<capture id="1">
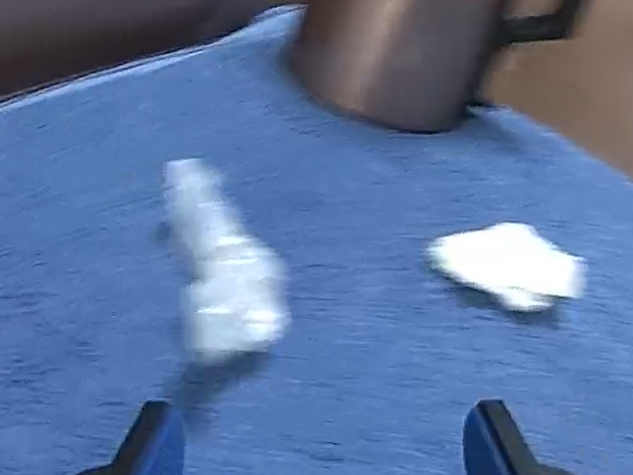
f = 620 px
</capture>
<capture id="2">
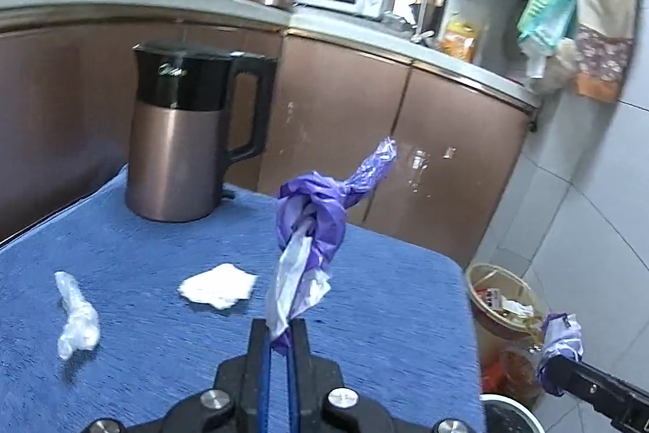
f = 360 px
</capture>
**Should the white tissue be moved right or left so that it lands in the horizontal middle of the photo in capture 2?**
right

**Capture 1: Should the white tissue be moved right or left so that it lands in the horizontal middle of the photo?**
left

